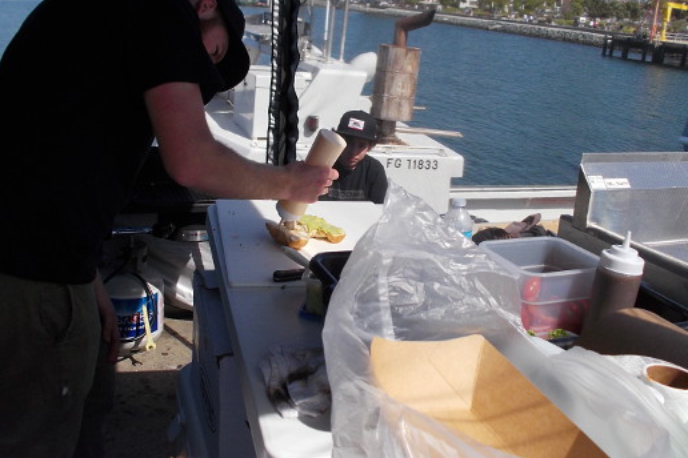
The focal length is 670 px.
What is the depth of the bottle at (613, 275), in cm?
103.9
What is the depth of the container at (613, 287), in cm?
103.9
